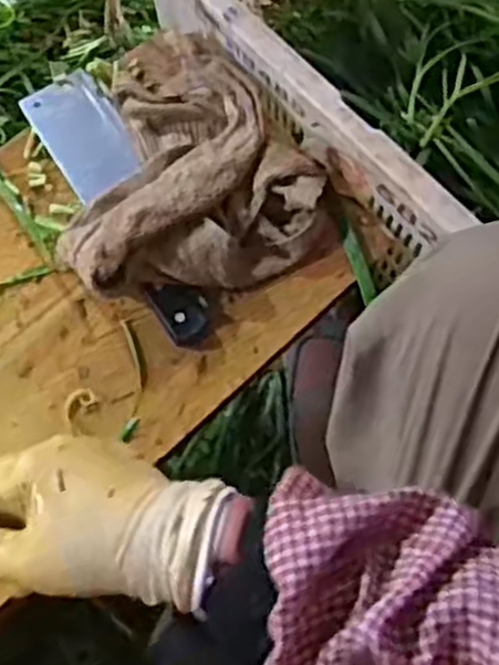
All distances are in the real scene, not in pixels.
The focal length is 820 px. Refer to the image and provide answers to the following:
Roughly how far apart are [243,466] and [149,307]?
28.4 centimetres

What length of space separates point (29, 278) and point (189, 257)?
140 millimetres

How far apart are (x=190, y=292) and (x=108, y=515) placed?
0.947ft

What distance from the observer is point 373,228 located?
728 millimetres

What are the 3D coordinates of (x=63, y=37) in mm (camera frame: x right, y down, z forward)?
(-243, -386, 1013)

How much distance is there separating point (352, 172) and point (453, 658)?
1.409 ft

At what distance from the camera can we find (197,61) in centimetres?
73.0

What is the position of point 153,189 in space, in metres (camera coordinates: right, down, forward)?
(-0.082, -0.123, 0.685)

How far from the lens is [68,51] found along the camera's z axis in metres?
1.013

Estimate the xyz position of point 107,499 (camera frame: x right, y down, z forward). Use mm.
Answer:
(-71, 79, 423)

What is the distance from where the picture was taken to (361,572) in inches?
15.77

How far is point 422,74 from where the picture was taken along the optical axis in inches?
34.47

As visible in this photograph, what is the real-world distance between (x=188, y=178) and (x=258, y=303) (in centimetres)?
12.0

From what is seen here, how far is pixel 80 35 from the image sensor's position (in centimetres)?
102.1

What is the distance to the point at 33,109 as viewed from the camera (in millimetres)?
733

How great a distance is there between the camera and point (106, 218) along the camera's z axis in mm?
648

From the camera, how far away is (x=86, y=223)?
0.694 meters
